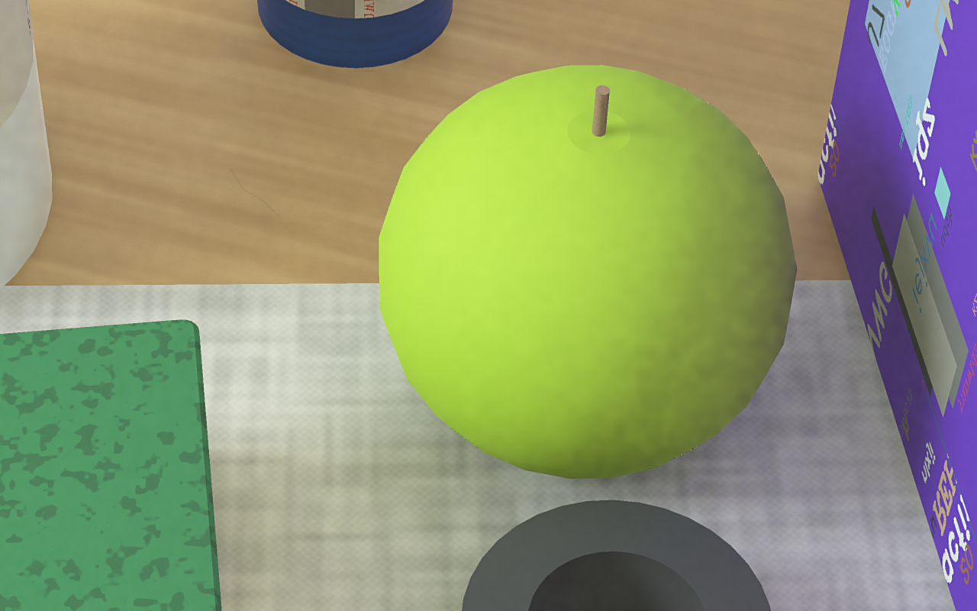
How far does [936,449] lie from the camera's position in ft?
1.529

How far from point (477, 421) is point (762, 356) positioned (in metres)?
0.053

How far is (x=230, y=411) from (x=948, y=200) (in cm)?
14.7

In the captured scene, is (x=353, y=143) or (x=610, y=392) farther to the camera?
(x=353, y=143)

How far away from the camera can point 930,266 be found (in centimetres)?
46.1

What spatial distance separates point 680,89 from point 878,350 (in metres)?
0.078

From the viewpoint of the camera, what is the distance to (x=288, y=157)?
1.769ft

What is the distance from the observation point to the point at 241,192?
0.531m

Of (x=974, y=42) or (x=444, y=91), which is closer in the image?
(x=974, y=42)

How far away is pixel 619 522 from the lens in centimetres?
45.0

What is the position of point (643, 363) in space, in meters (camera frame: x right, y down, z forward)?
(0.027, 0.010, 0.434)

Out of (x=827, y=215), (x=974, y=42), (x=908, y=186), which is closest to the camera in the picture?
(x=974, y=42)

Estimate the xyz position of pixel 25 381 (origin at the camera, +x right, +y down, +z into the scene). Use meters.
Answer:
(-0.083, 0.014, 0.441)

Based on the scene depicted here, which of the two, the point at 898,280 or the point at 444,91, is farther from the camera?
the point at 444,91

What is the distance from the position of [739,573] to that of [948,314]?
2.42 inches

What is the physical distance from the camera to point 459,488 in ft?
1.570

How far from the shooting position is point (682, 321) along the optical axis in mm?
434

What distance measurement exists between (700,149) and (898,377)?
7.5cm

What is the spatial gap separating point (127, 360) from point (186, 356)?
1.1 centimetres

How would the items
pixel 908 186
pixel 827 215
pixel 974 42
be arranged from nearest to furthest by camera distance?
1. pixel 974 42
2. pixel 908 186
3. pixel 827 215

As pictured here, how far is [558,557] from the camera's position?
17.50 inches

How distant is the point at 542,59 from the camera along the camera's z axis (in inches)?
22.17

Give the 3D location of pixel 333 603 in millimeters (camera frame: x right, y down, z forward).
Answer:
(-29, 56, 459)
